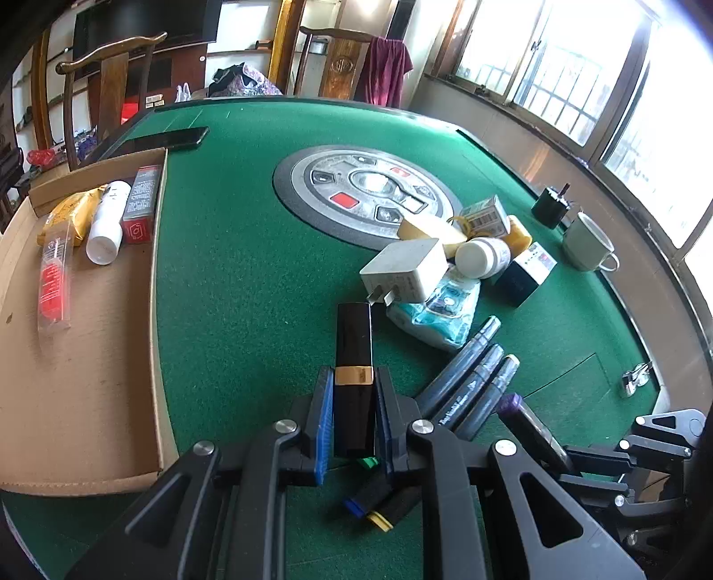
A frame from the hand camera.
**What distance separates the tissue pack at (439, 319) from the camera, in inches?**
6.7 in.

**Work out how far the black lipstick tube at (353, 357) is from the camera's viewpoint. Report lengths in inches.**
4.7 in.

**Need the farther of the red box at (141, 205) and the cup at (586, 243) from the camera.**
The cup.

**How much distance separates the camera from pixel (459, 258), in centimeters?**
20.4 cm.

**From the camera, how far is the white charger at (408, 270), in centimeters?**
15.7 cm.

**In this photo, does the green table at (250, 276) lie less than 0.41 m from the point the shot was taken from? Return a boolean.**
True

